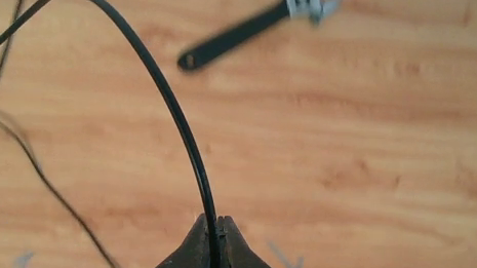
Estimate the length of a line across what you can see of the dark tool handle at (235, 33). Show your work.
Actual span ≈ 13.0 cm
Endpoints: (179, 67), (286, 4)
Span in the image = sqrt((286 - 179)^2 + (67 - 4)^2) = 124 px
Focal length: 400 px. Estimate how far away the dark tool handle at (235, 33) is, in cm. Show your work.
Distance from the camera = focal length * actual span / span in the image = 400 * 13.0 / 124 = 41.9 cm
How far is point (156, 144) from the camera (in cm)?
39.4
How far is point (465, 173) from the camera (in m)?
0.42
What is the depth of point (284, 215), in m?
0.40
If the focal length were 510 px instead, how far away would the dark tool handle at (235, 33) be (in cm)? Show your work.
Distance from the camera = focal length * actual span / span in the image = 510 * 13.0 / 124 = 53.5 cm
